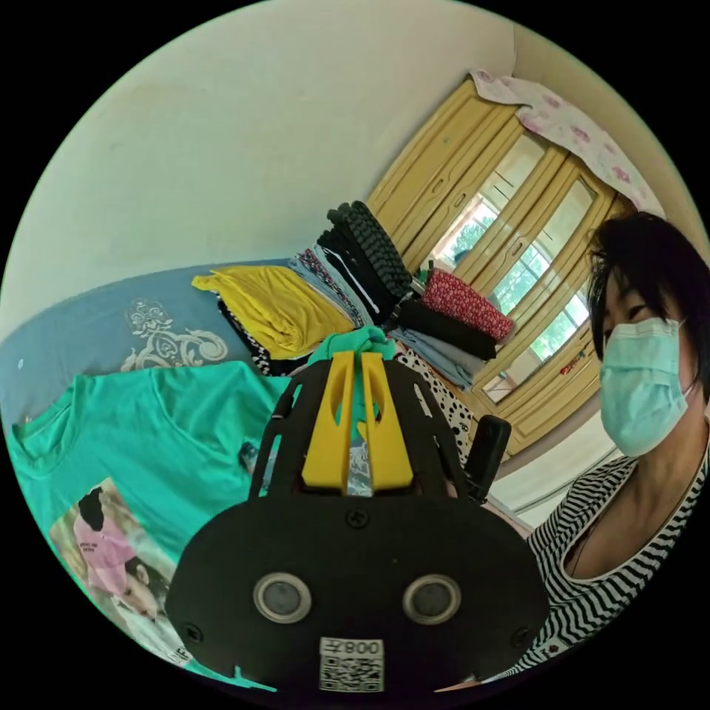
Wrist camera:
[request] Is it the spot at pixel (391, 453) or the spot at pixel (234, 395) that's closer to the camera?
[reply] spot at pixel (391, 453)
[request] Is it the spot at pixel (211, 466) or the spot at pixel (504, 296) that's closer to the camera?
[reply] spot at pixel (211, 466)
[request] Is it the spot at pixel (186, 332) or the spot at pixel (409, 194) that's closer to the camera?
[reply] spot at pixel (186, 332)
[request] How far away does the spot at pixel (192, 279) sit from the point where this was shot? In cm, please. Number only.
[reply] 50.8
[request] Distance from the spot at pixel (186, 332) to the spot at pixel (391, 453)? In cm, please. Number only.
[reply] 55.6
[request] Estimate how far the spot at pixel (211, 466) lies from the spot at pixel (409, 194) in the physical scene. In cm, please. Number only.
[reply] 138.7
